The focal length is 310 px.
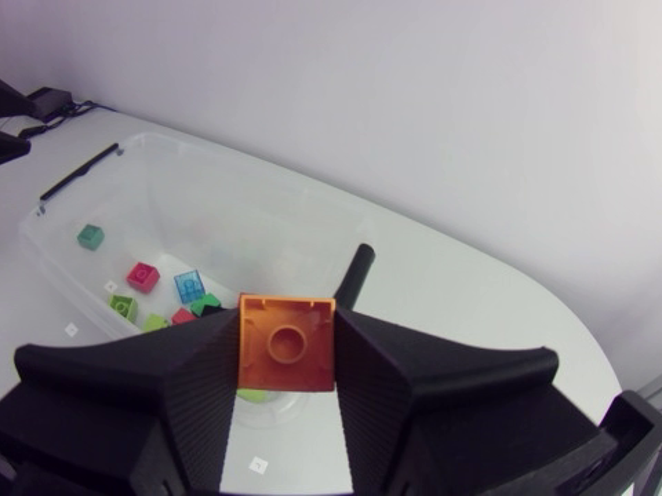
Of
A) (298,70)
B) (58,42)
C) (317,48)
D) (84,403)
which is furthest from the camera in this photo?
(58,42)

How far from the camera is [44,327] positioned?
10.73 inches

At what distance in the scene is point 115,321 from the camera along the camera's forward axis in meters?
0.155

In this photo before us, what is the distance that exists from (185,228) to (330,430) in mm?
289

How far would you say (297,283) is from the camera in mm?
337

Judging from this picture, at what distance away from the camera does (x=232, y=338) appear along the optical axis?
3.27 inches

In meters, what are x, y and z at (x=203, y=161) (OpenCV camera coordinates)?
(-0.125, -0.086, 0.285)

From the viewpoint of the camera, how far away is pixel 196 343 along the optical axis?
59 millimetres

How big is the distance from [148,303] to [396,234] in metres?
0.395

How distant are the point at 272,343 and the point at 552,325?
1.874 ft

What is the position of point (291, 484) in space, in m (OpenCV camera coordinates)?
(-0.031, 0.241, 0.251)

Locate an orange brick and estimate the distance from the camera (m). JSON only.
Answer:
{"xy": [286, 343], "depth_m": 0.097}

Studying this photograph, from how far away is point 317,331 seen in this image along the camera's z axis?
0.098m

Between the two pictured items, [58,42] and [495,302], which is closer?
[495,302]

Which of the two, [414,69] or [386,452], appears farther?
[414,69]

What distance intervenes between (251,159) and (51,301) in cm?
44.7

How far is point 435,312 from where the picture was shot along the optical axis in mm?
433

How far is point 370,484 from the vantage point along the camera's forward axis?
59 millimetres
